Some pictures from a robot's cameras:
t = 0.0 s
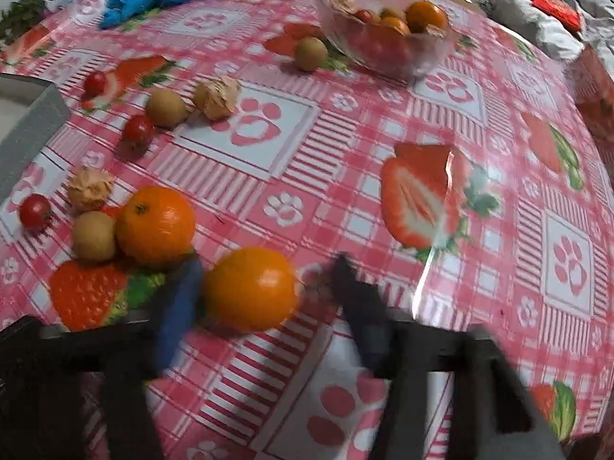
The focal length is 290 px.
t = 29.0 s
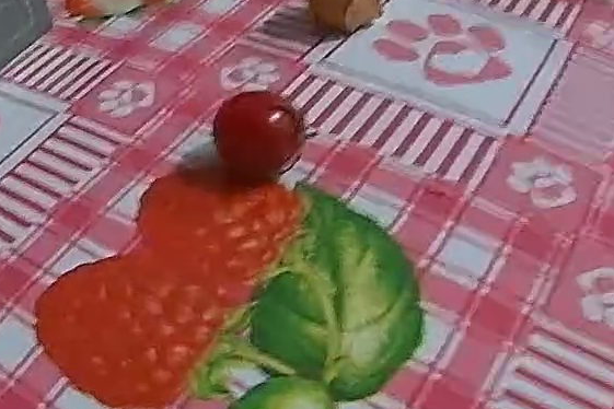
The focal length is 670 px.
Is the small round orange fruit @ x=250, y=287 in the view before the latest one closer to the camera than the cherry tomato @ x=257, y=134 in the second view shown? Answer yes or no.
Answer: yes
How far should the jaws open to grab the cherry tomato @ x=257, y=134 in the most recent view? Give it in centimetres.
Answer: around 2.4 centimetres
